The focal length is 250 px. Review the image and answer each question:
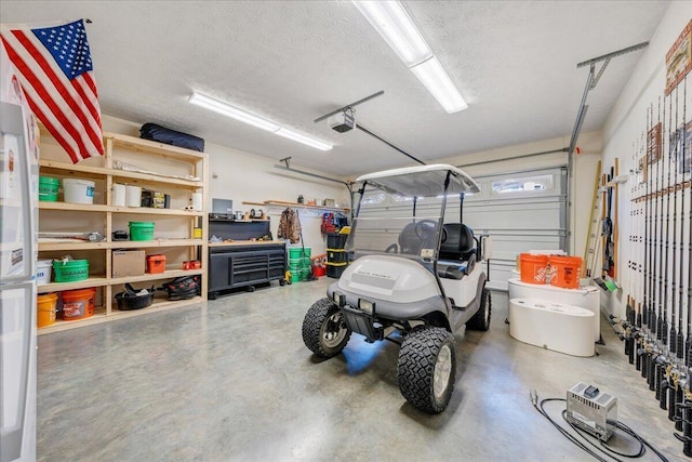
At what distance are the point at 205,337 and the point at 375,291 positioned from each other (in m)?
2.43

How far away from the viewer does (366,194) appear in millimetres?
2980

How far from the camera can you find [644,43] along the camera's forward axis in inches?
97.4

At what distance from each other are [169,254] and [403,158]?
597 cm

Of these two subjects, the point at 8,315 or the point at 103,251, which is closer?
the point at 8,315

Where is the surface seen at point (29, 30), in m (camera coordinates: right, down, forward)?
(-2.45, -1.55, 1.92)

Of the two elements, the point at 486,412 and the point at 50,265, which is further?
the point at 50,265

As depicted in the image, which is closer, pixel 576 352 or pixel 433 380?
pixel 433 380

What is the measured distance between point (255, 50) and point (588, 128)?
232 inches

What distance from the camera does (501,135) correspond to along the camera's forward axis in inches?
197

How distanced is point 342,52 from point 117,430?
377 cm

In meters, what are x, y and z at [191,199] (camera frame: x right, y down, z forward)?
(-3.23, -0.66, 5.18)

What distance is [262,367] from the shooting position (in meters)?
2.47

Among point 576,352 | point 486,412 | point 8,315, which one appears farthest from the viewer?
point 576,352

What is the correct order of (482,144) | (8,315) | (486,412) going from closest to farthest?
1. (8,315)
2. (486,412)
3. (482,144)

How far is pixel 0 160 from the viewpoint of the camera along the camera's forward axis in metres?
0.78

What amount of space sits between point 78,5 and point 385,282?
11.8 feet

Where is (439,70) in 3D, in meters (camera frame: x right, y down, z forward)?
(1.10, -1.88, 2.90)

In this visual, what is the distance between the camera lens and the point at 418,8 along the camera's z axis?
2113 millimetres

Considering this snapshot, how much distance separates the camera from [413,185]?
9.73ft

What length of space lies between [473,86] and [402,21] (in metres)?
1.65

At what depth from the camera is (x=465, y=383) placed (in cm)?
224

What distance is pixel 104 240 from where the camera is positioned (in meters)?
3.94
